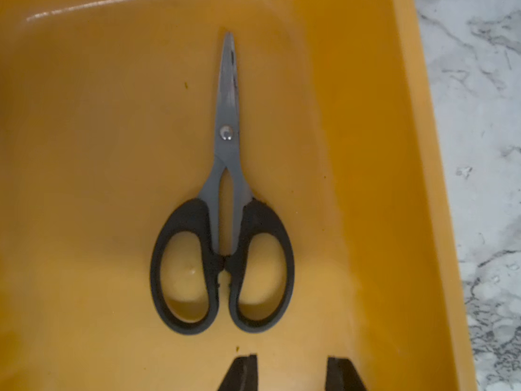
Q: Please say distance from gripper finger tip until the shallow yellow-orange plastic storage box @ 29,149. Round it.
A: ~5 inches
